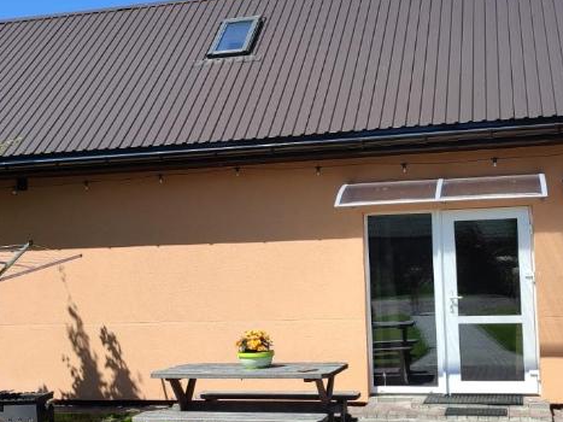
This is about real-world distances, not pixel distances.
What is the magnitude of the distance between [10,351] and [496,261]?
6284mm

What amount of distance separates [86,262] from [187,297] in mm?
1453

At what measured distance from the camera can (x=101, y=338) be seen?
1057cm

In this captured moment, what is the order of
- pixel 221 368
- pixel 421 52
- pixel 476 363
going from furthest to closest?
pixel 421 52, pixel 476 363, pixel 221 368

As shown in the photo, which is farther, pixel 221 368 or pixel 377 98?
pixel 377 98

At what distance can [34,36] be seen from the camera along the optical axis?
583 inches

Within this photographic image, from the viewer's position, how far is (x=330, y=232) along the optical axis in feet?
32.3

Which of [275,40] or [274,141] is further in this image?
[275,40]

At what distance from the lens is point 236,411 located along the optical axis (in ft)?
23.7

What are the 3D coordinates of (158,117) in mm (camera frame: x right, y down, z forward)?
(-1624, -1232, 10949)

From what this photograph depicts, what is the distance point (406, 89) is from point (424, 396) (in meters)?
3.70

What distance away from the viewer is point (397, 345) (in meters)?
9.76

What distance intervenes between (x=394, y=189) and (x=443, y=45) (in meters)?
2.81

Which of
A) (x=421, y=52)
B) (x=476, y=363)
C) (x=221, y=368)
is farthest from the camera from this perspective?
(x=421, y=52)

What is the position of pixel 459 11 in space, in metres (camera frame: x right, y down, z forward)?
(2.58, -2.89, 12.11)

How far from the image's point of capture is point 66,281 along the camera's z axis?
35.2 ft

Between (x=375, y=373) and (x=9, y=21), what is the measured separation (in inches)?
400

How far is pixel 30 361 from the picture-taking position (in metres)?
10.8

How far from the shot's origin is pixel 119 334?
1050 centimetres

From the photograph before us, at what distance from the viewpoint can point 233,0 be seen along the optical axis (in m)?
14.2

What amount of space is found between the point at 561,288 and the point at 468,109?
7.36 feet

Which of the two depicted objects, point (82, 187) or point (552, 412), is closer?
point (552, 412)

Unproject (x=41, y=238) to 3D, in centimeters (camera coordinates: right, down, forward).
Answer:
(-313, 35, 1081)
